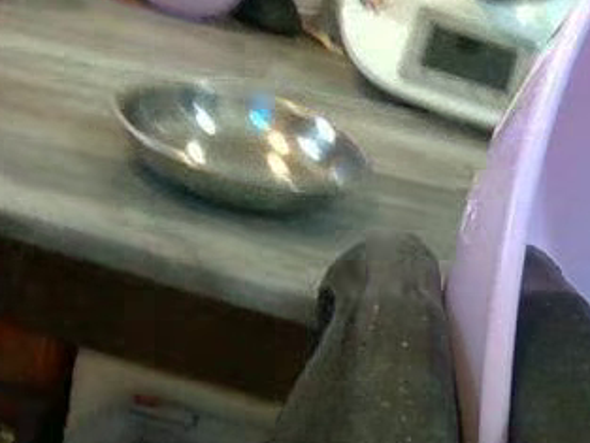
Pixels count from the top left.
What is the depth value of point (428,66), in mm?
731 mm
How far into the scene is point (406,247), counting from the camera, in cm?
8.5 cm
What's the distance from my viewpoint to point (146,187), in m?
0.434 m
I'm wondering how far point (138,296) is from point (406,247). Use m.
0.316 m
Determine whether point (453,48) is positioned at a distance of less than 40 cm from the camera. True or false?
false
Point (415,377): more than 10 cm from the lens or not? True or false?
false
